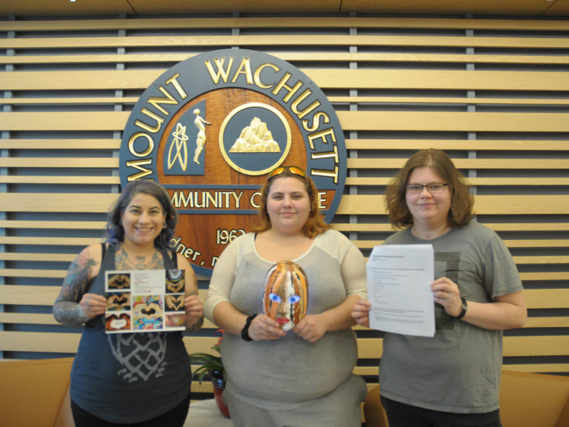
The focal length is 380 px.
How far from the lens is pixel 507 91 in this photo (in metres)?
3.02

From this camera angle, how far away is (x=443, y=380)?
1476mm

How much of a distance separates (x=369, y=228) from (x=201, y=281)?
4.53 ft

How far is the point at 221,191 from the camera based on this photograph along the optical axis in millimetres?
2861

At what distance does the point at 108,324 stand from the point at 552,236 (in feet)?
10.5

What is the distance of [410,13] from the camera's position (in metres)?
3.03

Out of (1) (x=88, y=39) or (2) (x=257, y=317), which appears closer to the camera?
(2) (x=257, y=317)

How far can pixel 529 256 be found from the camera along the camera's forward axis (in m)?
2.93

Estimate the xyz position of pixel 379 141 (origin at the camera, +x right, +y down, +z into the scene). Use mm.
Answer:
(744, -560, 2946)

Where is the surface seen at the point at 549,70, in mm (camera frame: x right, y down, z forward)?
(2139, -1157, 3041)

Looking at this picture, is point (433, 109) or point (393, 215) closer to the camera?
point (393, 215)

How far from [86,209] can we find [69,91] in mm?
991

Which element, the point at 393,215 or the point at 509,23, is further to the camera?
the point at 509,23

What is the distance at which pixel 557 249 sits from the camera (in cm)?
298

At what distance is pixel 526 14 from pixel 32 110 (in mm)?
4068

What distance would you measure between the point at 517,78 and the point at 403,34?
967 millimetres

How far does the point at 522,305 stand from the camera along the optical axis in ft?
4.89

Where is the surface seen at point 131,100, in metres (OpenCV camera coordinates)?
(-1.21, -0.89, 3.01)

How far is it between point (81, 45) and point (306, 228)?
255cm

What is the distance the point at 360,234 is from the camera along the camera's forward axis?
298 cm

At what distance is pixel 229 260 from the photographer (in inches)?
71.7
